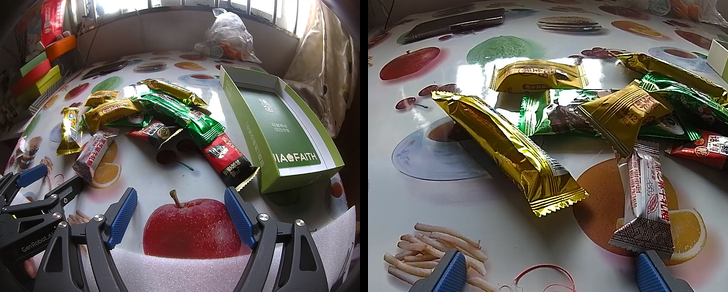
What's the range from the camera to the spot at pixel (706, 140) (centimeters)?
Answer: around 15.8 centimetres
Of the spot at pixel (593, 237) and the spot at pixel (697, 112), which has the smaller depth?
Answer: the spot at pixel (593, 237)
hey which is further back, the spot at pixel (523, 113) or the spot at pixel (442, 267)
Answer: the spot at pixel (523, 113)
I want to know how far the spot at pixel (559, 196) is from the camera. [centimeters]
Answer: around 12.4 centimetres
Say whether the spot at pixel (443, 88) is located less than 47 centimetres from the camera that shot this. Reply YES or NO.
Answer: YES
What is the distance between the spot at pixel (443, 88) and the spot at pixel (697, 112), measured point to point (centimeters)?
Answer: around 21.9 centimetres
